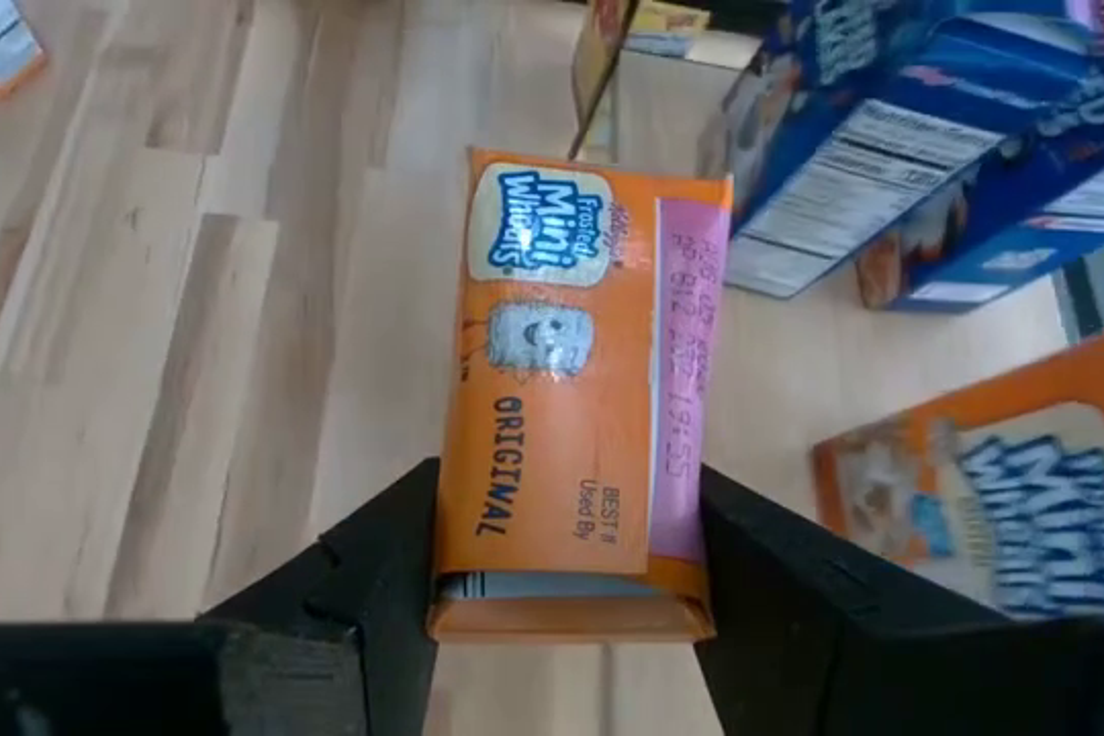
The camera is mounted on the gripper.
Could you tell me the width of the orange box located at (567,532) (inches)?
approximately 1.3 in
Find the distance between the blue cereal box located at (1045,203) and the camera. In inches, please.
approximately 7.4 in
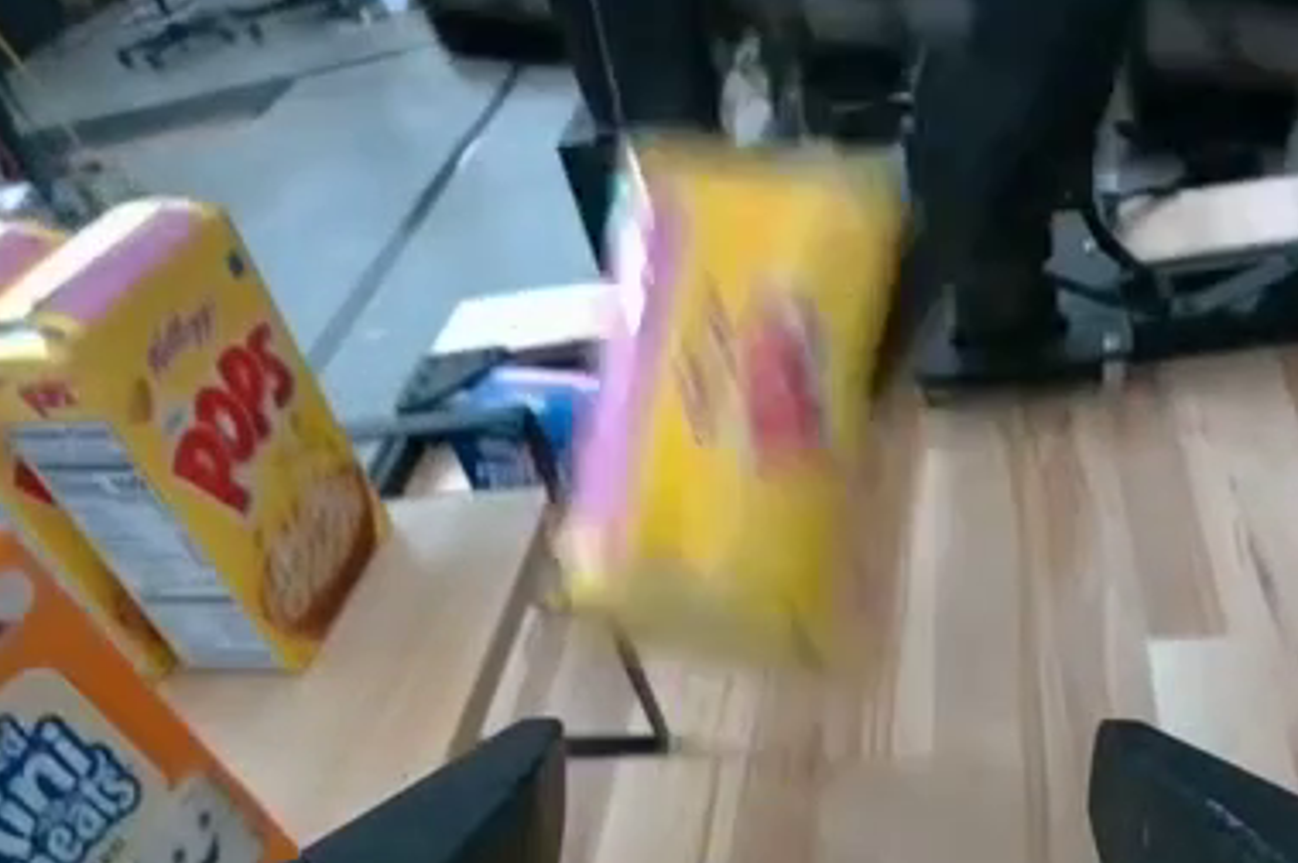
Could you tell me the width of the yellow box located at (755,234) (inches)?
approximately 1.5 in
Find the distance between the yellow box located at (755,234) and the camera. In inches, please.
approximately 6.2 in
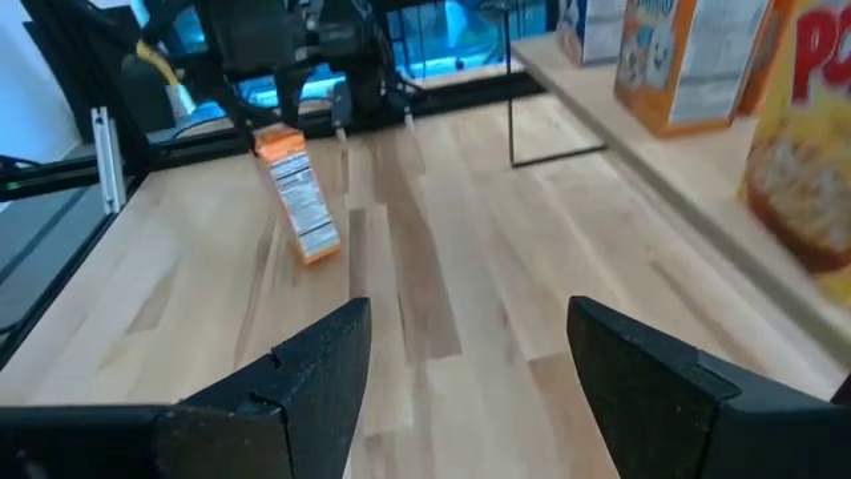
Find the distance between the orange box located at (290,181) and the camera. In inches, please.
approximately 15.0 in
